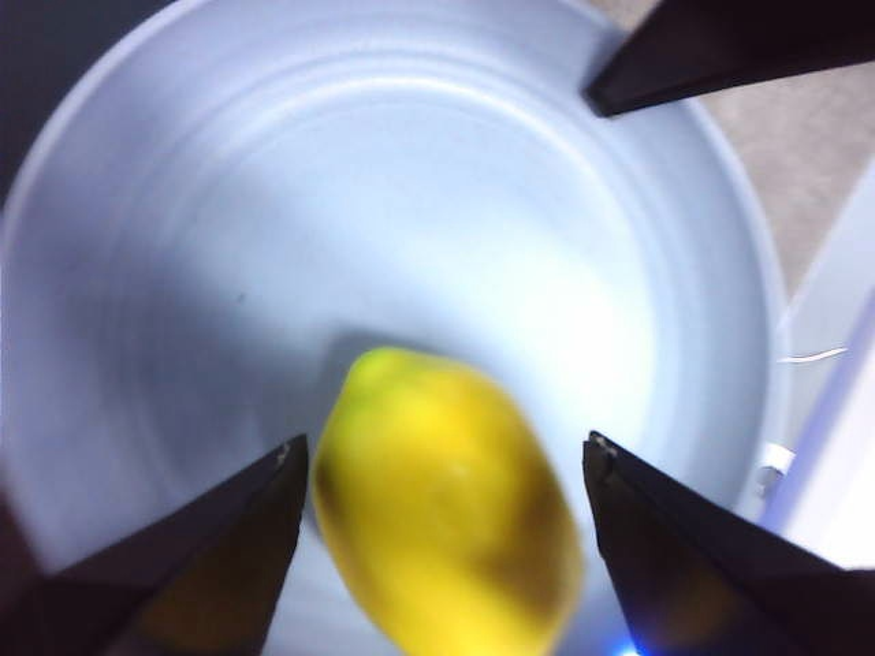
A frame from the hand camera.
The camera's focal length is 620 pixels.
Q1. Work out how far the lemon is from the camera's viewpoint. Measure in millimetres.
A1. 132

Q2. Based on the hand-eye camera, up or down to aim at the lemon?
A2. down

